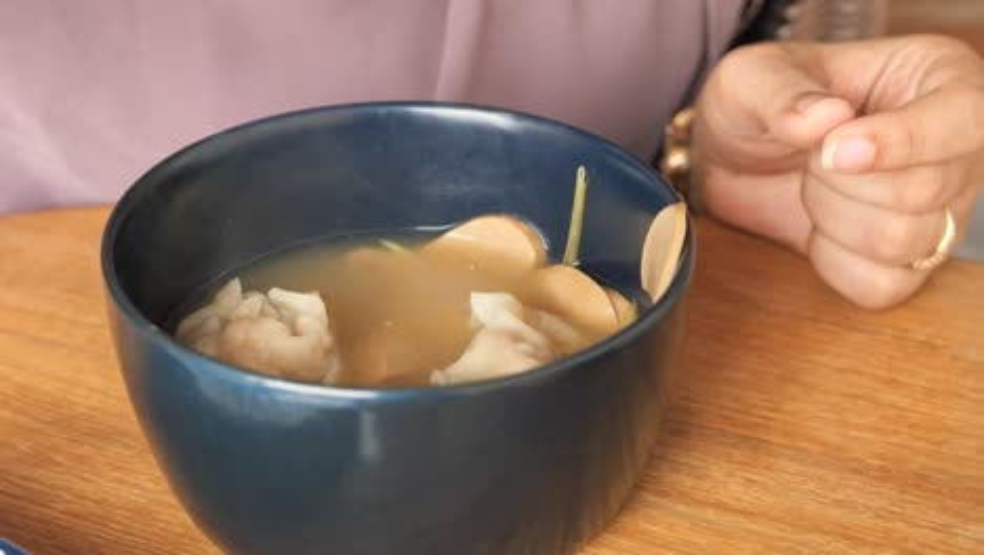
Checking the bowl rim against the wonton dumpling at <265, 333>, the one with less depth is the bowl rim.
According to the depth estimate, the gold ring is 61.8 centimeters from the camera.
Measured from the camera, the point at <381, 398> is 40.5 centimeters away.
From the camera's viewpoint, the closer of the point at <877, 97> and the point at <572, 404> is the point at <572, 404>.
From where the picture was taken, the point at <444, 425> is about 41.0 centimeters away.
